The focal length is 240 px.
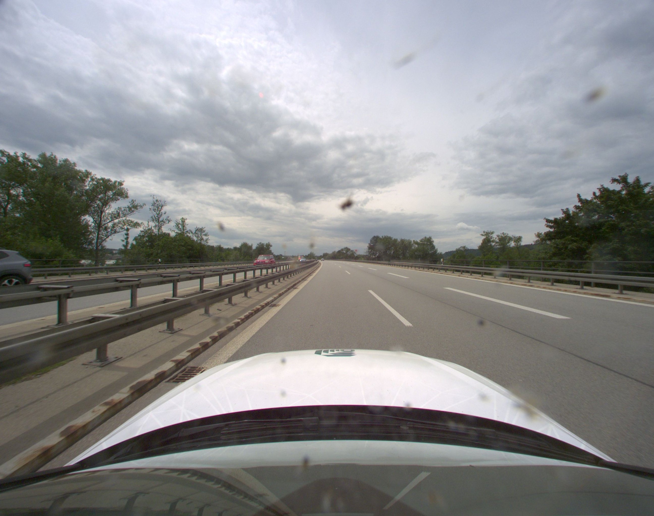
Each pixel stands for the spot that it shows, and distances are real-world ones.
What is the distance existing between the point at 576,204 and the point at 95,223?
303 ft

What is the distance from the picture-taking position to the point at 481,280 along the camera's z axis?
1407 cm

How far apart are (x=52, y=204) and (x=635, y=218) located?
3028 inches

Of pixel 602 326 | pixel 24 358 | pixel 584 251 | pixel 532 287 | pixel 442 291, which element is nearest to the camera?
pixel 24 358

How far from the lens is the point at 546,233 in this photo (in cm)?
2234

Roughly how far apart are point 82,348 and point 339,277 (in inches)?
675

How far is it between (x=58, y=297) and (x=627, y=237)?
2903 cm

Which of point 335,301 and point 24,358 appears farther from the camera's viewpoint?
point 335,301

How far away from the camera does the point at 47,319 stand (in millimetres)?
4142

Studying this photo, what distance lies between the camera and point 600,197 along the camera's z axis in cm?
2041

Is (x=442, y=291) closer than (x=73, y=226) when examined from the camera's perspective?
Yes

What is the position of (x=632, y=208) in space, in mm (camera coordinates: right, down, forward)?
(22020, -3449, 17886)

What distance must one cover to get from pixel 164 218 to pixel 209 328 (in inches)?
3054

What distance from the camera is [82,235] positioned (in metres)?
47.5

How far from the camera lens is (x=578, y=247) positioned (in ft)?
63.9

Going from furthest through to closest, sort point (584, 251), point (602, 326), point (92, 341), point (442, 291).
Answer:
point (584, 251)
point (442, 291)
point (602, 326)
point (92, 341)

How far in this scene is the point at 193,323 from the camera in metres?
5.05

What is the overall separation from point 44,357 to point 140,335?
1.96m

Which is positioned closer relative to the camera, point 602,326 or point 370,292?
point 602,326

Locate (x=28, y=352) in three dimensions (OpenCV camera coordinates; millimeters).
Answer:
(-2714, 845, 2189)

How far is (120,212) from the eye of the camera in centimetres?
6655

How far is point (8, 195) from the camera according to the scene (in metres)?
55.5

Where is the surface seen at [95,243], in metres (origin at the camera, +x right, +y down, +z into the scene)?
(-60.76, -3.39, 63.07)
